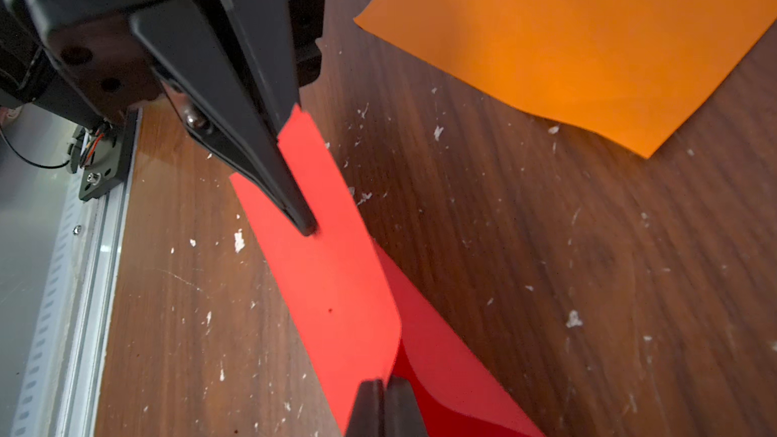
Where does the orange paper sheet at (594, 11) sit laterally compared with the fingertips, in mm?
right by 101 millimeters
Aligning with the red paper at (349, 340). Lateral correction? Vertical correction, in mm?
left by 7 millimeters; up by 3 millimeters
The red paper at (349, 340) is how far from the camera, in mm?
approximately 110 millimeters
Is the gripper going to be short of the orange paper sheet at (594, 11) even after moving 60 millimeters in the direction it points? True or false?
true
